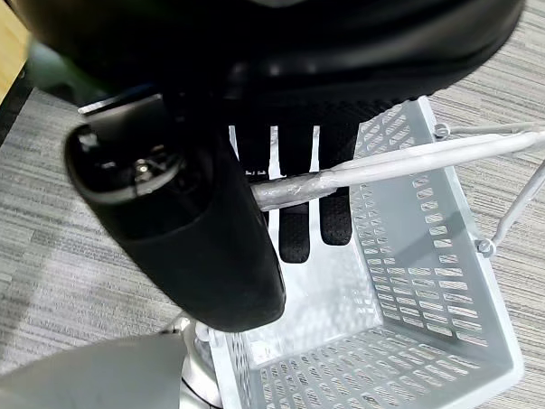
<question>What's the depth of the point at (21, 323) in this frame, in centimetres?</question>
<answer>58 centimetres.</answer>
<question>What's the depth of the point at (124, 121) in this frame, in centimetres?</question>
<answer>5 centimetres.</answer>
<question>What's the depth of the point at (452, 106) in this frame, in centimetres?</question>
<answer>79 centimetres.</answer>
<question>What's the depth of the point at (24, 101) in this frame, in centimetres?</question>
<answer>72 centimetres.</answer>
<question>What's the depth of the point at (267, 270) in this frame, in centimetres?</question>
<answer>8 centimetres.</answer>
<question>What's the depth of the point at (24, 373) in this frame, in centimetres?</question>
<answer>16 centimetres.</answer>
